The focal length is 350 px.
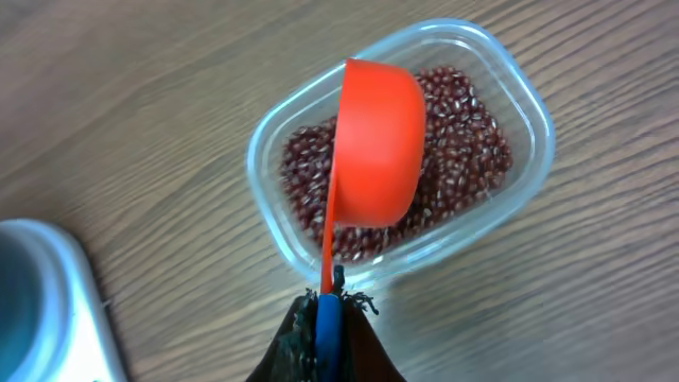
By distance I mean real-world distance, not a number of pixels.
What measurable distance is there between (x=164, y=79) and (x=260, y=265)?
191 mm

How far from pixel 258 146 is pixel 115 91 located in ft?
0.700

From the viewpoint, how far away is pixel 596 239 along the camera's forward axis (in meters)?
0.223

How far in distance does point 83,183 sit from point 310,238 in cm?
24.3

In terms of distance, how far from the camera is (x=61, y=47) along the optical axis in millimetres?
342

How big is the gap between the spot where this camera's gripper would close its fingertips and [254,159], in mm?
124

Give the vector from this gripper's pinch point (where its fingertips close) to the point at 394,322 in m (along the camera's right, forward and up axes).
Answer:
(0.040, 0.147, -0.058)

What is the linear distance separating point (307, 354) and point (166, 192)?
0.886 feet

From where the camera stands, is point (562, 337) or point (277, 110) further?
point (562, 337)

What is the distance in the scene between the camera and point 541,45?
247mm

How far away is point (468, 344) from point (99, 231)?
31.4cm

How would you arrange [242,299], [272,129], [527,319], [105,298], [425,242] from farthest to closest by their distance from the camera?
[105,298] > [242,299] > [527,319] > [272,129] > [425,242]

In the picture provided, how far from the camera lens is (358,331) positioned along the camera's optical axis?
7.1cm

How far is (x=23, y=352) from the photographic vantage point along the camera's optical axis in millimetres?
244

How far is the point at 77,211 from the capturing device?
31.0cm

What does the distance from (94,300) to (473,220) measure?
0.964 feet

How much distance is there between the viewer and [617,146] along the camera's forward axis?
0.228 metres

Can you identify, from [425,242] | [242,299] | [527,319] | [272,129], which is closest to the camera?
[425,242]

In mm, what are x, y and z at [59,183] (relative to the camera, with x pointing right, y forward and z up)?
(-258, 319, 6)

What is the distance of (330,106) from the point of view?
21.4 centimetres

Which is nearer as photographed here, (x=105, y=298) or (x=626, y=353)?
(x=626, y=353)

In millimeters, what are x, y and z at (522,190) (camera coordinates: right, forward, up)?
(92, 170, -1)

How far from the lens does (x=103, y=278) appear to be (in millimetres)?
294

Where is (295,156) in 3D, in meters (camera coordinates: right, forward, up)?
(-0.026, 0.219, 0.021)

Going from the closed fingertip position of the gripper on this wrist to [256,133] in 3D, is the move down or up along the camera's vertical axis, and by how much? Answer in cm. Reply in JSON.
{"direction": "up", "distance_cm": 6.7}

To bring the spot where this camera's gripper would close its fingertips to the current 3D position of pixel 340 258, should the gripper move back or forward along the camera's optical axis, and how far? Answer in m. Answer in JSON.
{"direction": "forward", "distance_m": 0.115}

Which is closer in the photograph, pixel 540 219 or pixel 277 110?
pixel 277 110
